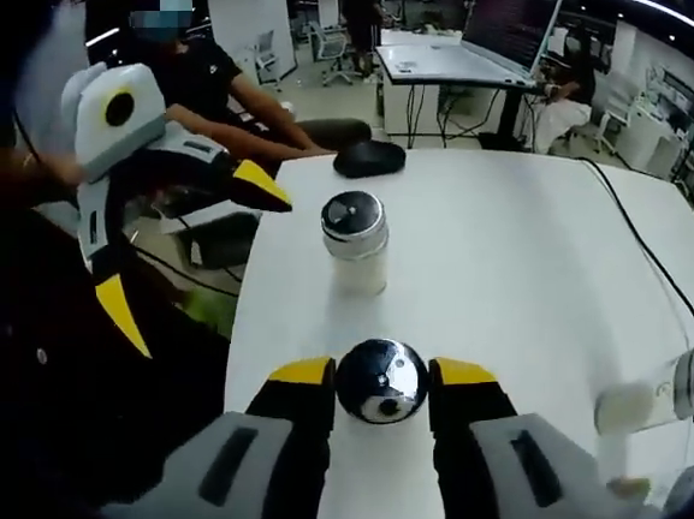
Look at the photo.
Which way the black mouse near (367, 157) moves to reach the laptop near (493, 48), left or right in the image: right.
If the laptop near (493, 48) were picked up and set down at the small jar near (354, 224), it would have traveled across the image to the left.
Against the black mouse near (367, 157), in depth from the camera, the small jar near (354, 224) is closer.
toward the small jar near (354, 224), the camera-relative depth direction for the laptop near (493, 48): closer
